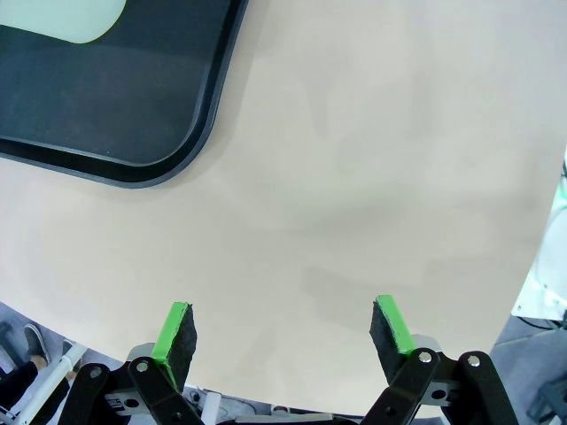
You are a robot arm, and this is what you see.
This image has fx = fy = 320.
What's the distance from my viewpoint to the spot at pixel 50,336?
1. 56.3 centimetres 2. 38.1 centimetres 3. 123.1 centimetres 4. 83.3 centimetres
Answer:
3. 123.1 centimetres
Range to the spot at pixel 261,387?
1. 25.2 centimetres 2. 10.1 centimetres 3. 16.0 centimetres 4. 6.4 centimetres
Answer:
1. 25.2 centimetres
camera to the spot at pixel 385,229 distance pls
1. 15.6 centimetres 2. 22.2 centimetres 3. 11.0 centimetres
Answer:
2. 22.2 centimetres
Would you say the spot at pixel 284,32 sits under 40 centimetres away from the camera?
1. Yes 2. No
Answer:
1. Yes
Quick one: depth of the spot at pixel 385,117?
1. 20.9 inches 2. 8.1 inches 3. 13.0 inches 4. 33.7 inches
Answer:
2. 8.1 inches
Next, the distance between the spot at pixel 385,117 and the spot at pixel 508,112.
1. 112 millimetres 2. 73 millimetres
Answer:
1. 112 millimetres
